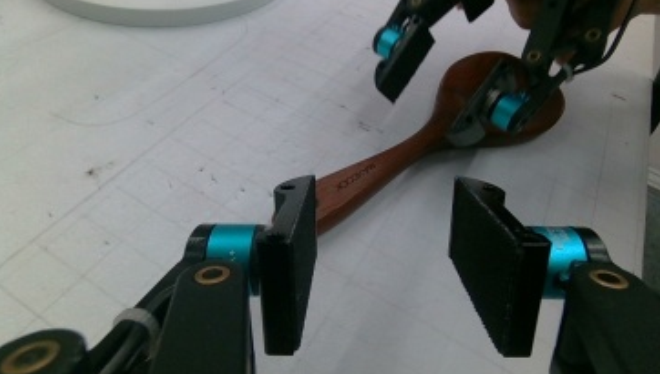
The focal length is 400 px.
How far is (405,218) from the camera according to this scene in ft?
0.65

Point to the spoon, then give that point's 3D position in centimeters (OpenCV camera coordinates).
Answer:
(371, 174), at (2.1, -0.6, 19.9)

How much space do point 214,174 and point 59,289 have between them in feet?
0.27

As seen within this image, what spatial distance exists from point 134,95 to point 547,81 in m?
0.23

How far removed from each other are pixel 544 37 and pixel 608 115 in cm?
13.5

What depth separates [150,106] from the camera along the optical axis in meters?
0.23

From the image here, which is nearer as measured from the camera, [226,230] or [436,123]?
[226,230]

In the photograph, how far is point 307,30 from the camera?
0.977ft

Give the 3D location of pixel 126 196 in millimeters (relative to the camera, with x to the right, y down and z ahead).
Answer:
(-98, 4, 194)

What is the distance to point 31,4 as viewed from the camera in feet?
0.94

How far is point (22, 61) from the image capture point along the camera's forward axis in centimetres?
24.9

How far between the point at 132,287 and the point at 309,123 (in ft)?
0.41

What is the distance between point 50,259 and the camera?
171mm

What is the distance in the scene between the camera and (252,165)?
21.2cm

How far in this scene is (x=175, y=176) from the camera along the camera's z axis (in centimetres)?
20.4

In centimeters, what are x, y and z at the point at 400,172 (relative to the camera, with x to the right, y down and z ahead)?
(3.8, -0.8, 21.1)

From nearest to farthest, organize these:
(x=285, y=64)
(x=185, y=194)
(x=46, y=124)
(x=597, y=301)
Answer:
(x=597, y=301)
(x=185, y=194)
(x=46, y=124)
(x=285, y=64)

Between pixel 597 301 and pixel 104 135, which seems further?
pixel 104 135
